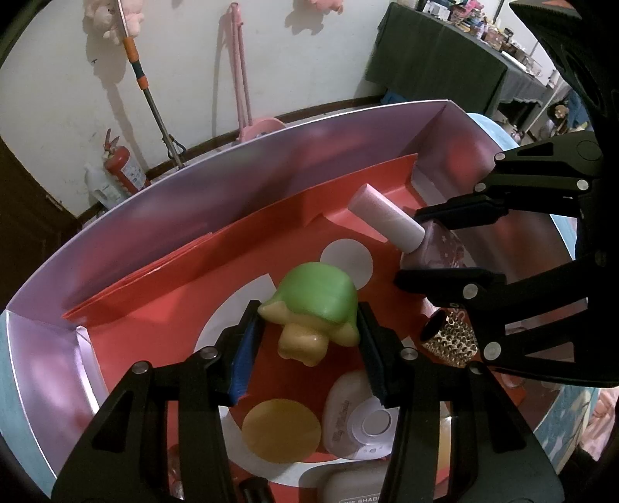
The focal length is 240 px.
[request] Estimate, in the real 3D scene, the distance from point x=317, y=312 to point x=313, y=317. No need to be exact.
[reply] 3 millimeters
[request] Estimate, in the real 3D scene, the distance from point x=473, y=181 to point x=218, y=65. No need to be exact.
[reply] 1017 millimeters
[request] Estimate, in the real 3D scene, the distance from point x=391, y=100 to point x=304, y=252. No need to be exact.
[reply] 1415 millimeters
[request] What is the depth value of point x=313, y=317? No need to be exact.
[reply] 91 millimeters
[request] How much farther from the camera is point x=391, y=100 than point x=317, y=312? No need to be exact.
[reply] 1057 millimeters
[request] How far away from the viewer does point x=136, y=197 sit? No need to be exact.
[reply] 73 millimeters
